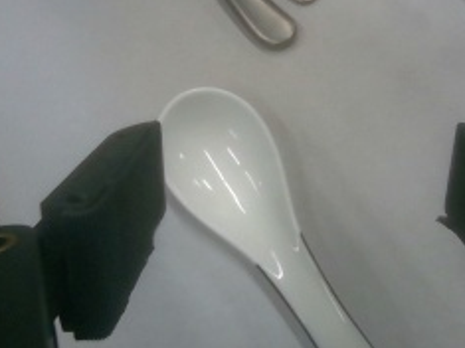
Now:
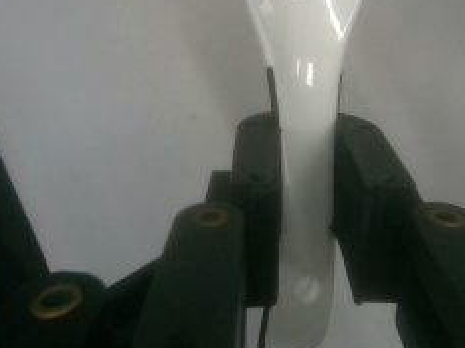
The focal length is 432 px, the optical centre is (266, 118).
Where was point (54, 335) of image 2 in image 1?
on the gripper
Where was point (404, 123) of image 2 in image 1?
[413, 180]
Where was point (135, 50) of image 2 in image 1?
hidden
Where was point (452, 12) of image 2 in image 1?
[440, 77]
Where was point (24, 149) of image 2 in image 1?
hidden
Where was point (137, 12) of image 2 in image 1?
[146, 95]
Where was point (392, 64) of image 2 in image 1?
[393, 126]
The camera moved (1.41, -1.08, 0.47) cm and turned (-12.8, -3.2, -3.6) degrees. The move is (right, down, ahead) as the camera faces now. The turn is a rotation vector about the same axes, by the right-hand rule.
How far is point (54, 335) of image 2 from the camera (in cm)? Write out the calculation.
Match in image 1: it moves with the camera, so can't triangulate
Depth ≈ 5.1 cm
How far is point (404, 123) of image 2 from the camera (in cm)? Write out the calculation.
Match in image 1: (413, 180)
Lens distortion: small
Without the rotation = (413, 180) rotated by (12.8, 3.2, 3.6) degrees = (438, 93)
Disparity in x = 438 - 404 = 34 px
Pixels from centre = 438 - 266 = 172 px
Depth = (focal length · move right - pixels from centre · move ahead) / disparity = (432 · 1.41 - 172 · 0.47) / 34 = (609.12 - 80.84) / 34 = 528.28 / 34 = 15.5 cm
